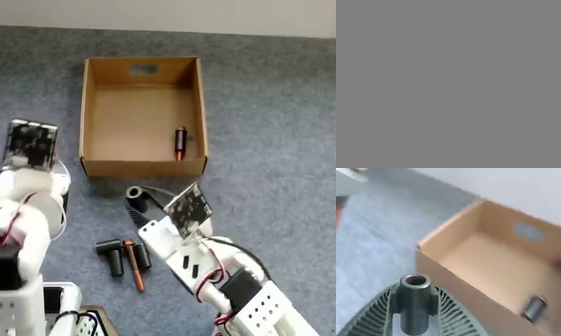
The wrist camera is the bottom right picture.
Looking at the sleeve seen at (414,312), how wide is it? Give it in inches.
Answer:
0.8 inches
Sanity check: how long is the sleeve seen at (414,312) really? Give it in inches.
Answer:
1.4 inches
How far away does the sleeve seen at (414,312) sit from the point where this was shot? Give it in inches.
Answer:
4.2 inches
